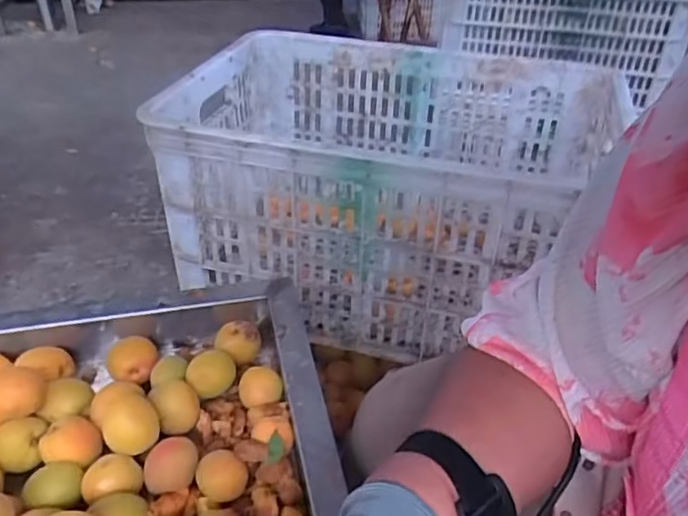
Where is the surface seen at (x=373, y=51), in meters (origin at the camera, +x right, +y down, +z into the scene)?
(0.042, -0.295, 0.887)

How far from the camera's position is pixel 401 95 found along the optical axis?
0.929 metres

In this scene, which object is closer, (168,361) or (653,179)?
(653,179)

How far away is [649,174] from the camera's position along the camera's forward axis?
0.267m

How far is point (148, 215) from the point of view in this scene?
60.14 inches

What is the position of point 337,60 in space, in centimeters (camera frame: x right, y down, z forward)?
(-1.0, -29.1, 91.2)

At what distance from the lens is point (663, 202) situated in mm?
263

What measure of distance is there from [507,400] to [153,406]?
0.282 metres

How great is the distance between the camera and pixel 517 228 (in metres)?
0.626

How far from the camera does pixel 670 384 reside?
29.4 centimetres

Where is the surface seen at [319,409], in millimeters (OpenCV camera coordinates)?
(-19, 117, 480)

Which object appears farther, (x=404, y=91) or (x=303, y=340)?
(x=404, y=91)

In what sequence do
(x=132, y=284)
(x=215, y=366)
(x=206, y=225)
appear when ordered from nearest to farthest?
(x=215, y=366), (x=206, y=225), (x=132, y=284)

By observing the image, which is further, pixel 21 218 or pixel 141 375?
pixel 21 218

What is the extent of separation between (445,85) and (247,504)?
66.8 cm

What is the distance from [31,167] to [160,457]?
1470 millimetres

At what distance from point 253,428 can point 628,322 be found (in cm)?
31.5

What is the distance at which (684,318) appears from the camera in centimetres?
26.6

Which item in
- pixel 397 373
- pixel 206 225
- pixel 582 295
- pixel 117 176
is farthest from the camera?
pixel 117 176

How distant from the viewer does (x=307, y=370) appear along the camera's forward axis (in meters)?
0.512

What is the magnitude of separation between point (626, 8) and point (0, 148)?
62.06 inches

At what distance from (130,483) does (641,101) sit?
1.019 m

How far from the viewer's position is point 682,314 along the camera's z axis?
0.266 meters
